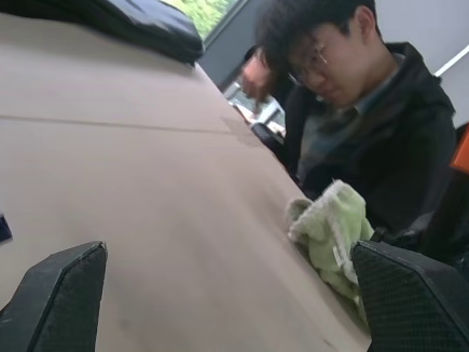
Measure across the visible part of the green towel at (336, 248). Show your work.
Actual span ≈ 8.5 cm
Opposite edges: (314, 267), (369, 223)
Span in the image = sqrt((369 - 314)^2 + (267 - 223)^2) = 70 px
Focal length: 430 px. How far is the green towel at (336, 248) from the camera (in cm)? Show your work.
Distance from the camera = focal length * actual span / span in the image = 430 * 8.5 / 70 = 52.2 cm
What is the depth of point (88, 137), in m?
0.329
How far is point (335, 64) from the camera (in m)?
0.815
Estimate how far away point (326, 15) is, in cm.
77.0
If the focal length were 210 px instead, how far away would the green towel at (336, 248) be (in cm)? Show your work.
Distance from the camera = focal length * actual span / span in the image = 210 * 8.5 / 70 = 25.5 cm
